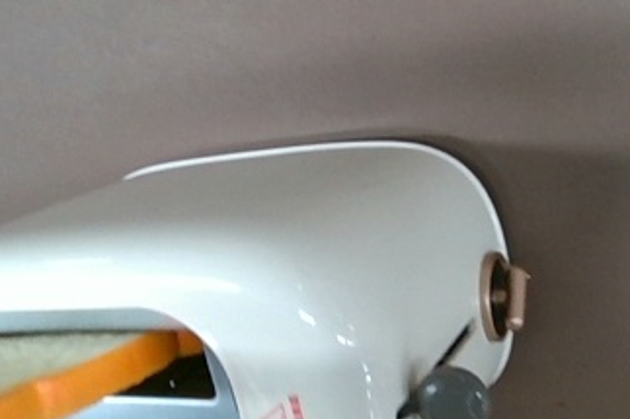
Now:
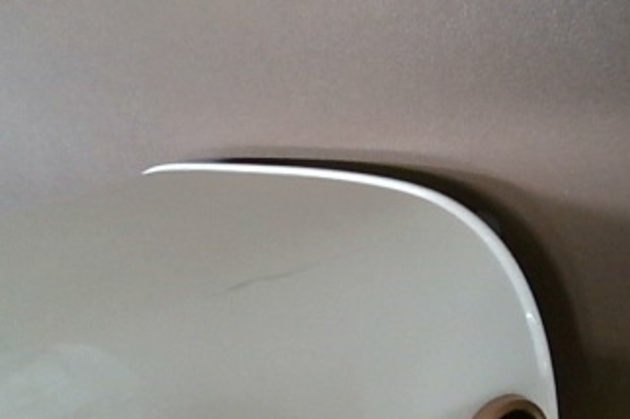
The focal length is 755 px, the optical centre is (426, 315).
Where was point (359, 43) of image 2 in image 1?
[337, 59]
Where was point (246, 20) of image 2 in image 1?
[231, 48]
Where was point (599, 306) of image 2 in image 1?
[521, 204]
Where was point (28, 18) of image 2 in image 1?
out of view
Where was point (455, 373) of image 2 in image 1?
[470, 237]
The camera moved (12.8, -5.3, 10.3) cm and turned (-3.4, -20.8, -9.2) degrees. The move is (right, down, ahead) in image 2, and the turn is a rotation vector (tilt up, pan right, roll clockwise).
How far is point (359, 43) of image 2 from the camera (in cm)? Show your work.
Match in image 1: (337, 59)
Lens distortion: small
Without the rotation = (337, 59) rotated by (3.4, 20.8, 9.2) degrees = (665, 9)
Disparity in x = 665 - 359 = 306 px
Pixels from centre = 665 - 426 = 239 px
Depth = (focal length * move right - pixels from centre * move ahead) / disparity = (755 * 12.8 - 239 * 10.3) / 306 = (9664 - 2461.7) / 306 = 7202.3 / 306 = 23.5 cm
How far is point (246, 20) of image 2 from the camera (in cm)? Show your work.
Match in image 1: (231, 48)
Lens distortion: small
Without the rotation = (231, 48) rotated by (3.4, 20.8, 9.2) degrees = (556, -5)
Disparity in x = 556 - 246 = 310 px
Pixels from centre = 556 - 426 = 130 px
Depth = (focal length * move right - pixels from centre * move ahead) / disparity = (755 * 12.8 - 130 * 10.3) / 310 = (9664 - 1339) / 310 = 8325 / 310 = 26.9 cm
